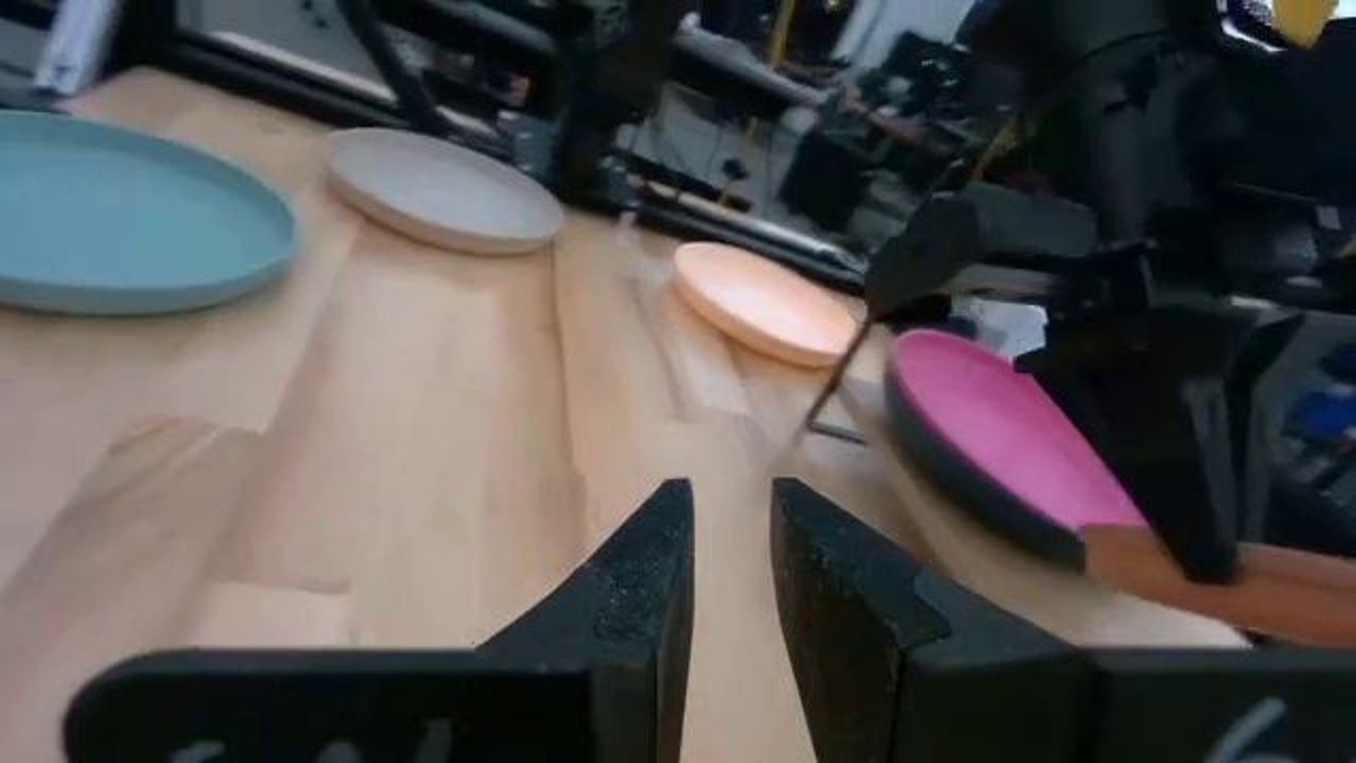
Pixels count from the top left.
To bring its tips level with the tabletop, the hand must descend 15.7cm.
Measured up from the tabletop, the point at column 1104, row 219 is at 21.3cm.
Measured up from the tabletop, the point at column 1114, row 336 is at 18.8cm.
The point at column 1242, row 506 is 16.5cm above the tabletop.
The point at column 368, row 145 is 1.6cm above the tabletop.
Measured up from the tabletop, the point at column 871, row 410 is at 5.0cm.
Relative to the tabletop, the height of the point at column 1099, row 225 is 21.1cm.
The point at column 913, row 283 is 17.9cm above the tabletop.
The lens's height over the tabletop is 21.8cm.
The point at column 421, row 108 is 4.3cm above the tabletop.
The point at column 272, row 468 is 0.0cm above the tabletop.
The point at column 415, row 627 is 0.0cm above the tabletop.
